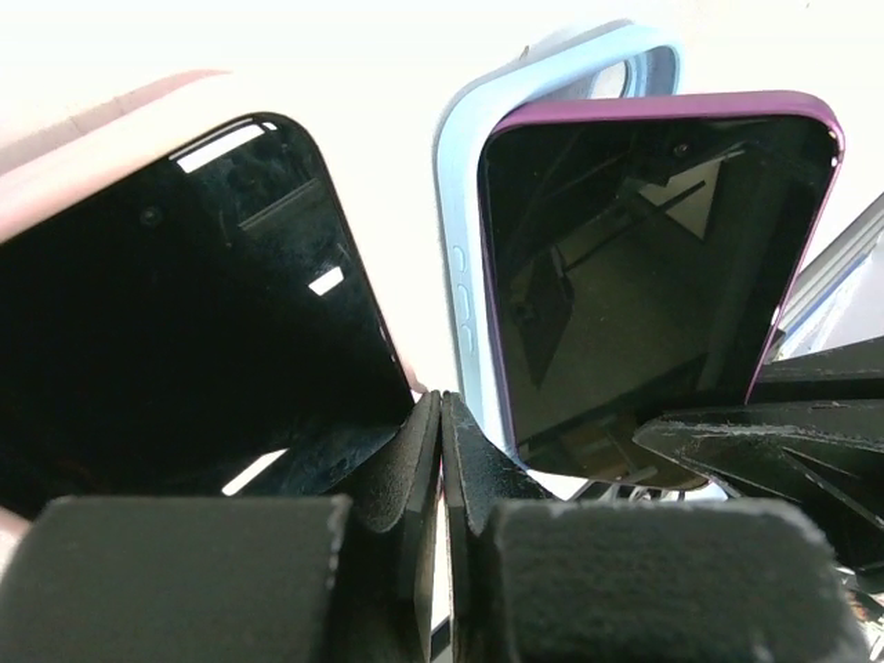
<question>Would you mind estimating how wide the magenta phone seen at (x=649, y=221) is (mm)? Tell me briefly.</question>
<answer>That'd be about 73 millimeters.</answer>
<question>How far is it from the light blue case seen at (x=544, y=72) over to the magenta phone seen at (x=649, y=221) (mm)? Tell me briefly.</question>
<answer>Around 40 millimeters, point to point.</answer>
